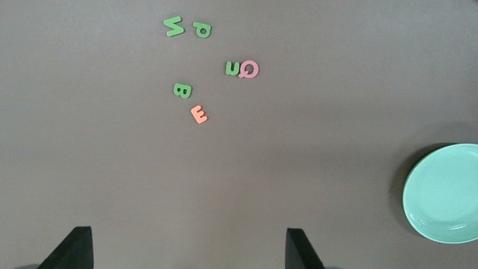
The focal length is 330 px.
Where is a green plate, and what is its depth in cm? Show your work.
Position in the image: (441, 187)
Opposite edges: (440, 148), (440, 242)
Span in the image = 242 - 148 = 94 px
Physical span ≈ 18.2 cm
Distance from the camera = focal length · physical span / span in the image = 330 · 18.2 / 94 = 63.9 cm
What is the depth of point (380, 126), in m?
0.614
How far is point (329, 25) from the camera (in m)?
0.583
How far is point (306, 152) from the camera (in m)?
0.633
